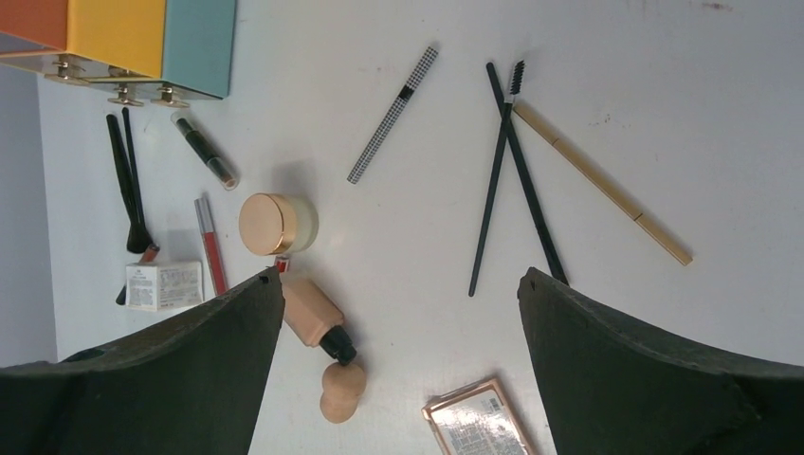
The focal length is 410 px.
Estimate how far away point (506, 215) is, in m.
0.30
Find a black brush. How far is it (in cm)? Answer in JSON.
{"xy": [518, 73], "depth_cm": 28.2}
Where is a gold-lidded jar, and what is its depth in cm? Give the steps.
Location: (277, 222)
Edge pixels: (239, 224), (318, 224)
Apparent size = 318 - 239 = 79 px
True size ≈ 6.9 cm
Depth = focal length × true size / apparent size = 410 × 6.9 / 79 = 35.8 cm
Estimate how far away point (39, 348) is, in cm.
64.1
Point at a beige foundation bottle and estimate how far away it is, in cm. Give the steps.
Location: (314, 317)
Edge pixels: (296, 334), (333, 302)
Apparent size = √((333 - 296)² + (334 - 302)²) = 49 px
True size ≈ 4.1 cm
Depth = focal length × true size / apparent size = 410 × 4.1 / 49 = 34.3 cm
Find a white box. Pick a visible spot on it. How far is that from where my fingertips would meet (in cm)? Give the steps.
Where the fingertips would meet: pixel (401, 274), depth ≈ 14.9 cm
White box: pixel (163, 284), depth ≈ 42.1 cm
Forward = object depth - fingertip depth = 42.1 - 14.9 = 27.2 cm
Right of the fingertips ≈ -24.9 cm
Down from the fingertips ≈ 4.2 cm
Distance = √(forward² + right² + down²) = √(27.2² + (-24.9)² + 4.2²) = 37.1 cm
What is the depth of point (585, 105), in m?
0.28
